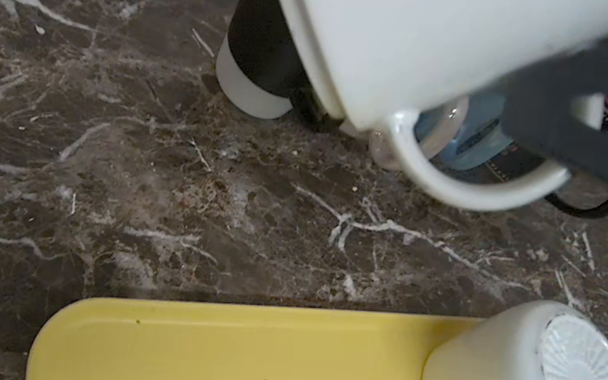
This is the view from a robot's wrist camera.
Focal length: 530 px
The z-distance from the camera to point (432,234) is 0.44 meters.
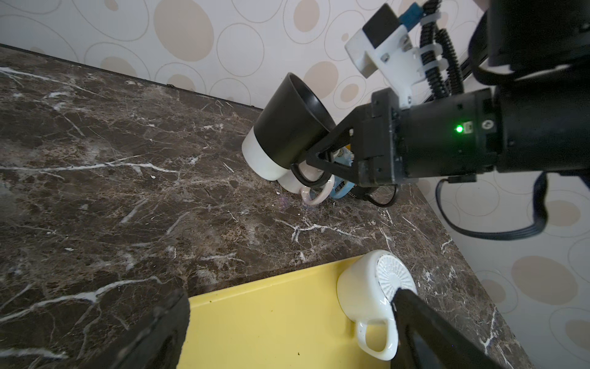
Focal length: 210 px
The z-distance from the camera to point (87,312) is 0.21 meters.
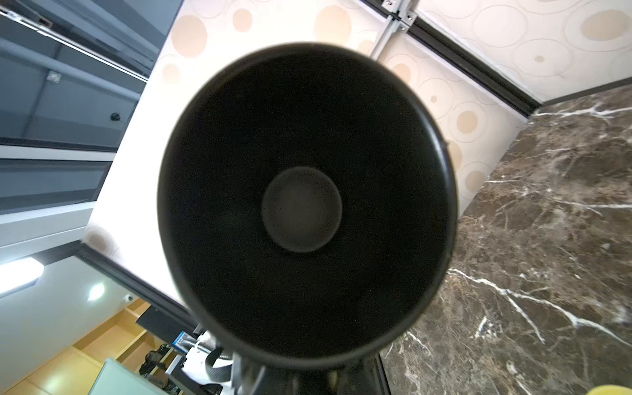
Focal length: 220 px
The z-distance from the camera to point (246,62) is 0.06 meters.
